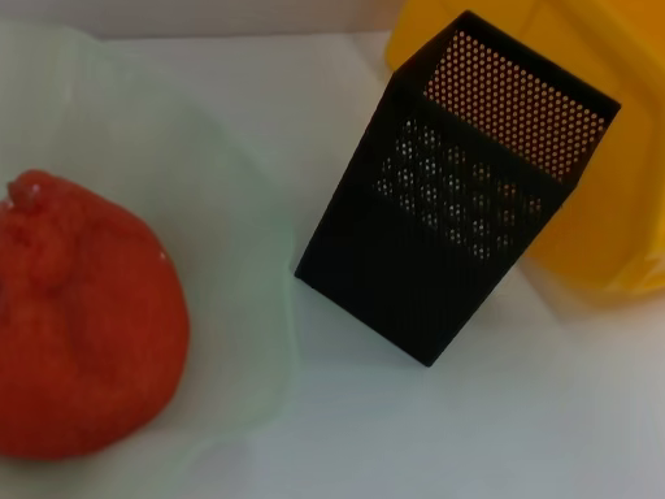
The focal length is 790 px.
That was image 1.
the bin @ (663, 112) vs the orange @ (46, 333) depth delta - 10.2 centimeters
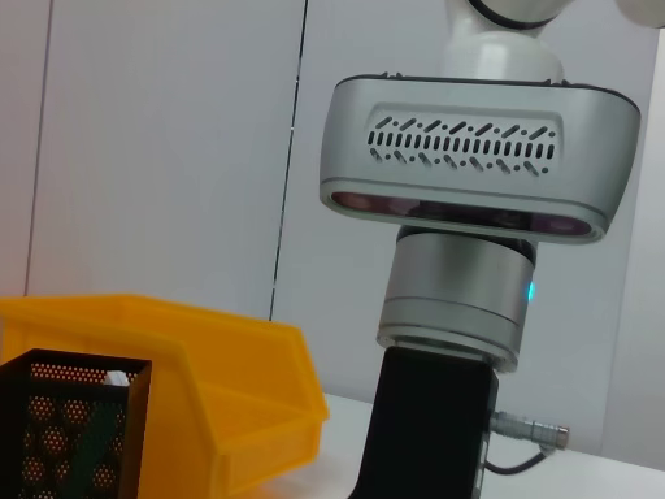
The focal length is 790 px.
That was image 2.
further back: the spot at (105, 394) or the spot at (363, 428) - The spot at (363, 428)
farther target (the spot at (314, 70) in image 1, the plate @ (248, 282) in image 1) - The spot at (314, 70) in image 1
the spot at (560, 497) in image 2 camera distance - 66.4 centimeters
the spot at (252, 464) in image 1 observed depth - 29.4 centimeters
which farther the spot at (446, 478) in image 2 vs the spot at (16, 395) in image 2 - The spot at (16, 395) in image 2
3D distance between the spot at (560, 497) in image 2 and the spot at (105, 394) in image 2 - 42.6 centimeters
